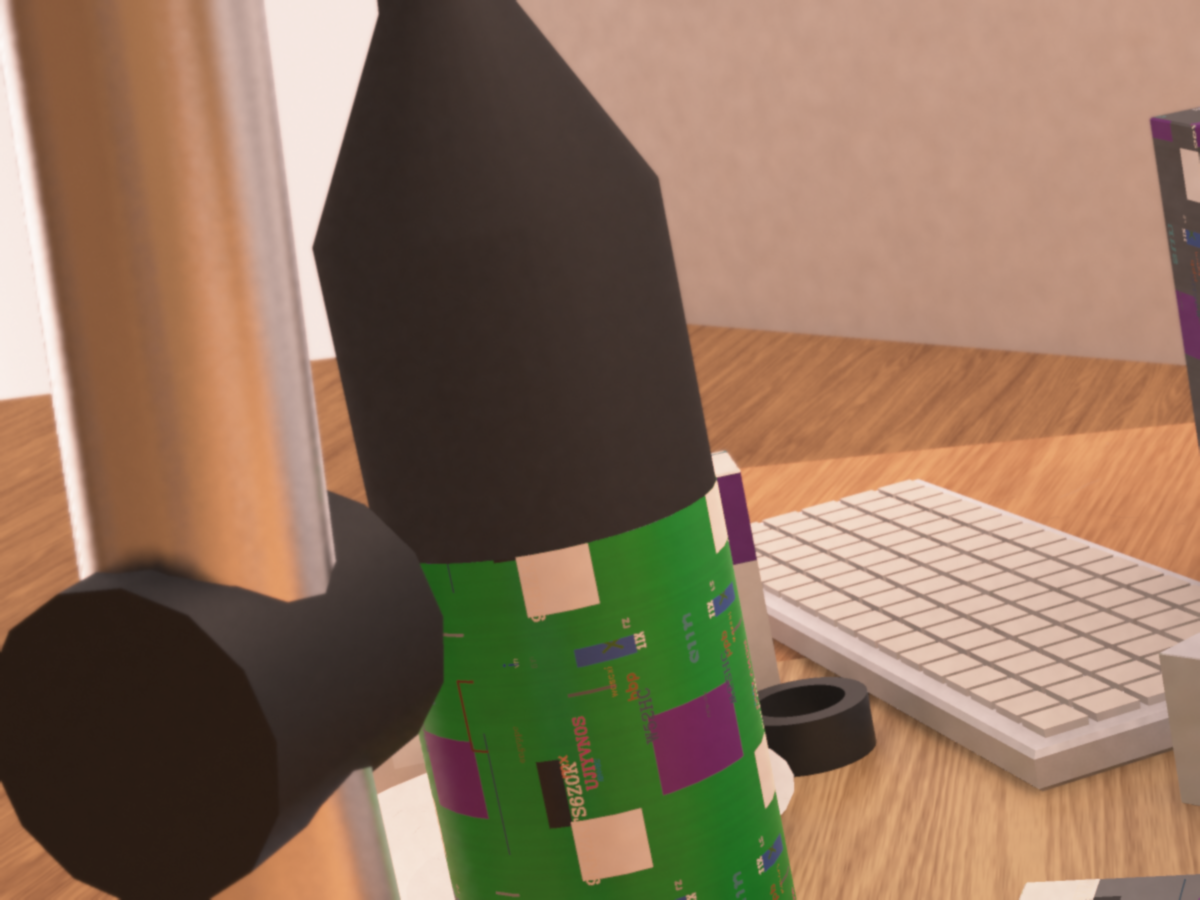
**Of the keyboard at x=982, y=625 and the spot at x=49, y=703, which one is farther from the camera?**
That would be the keyboard at x=982, y=625.

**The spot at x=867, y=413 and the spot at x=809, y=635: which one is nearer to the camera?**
the spot at x=809, y=635

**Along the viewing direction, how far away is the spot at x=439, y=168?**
Its depth is about 0.615 m.

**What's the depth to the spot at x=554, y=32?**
The camera is 5.739 m from the spot at x=554, y=32.

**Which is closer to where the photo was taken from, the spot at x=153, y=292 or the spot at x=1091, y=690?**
That would be the spot at x=153, y=292.

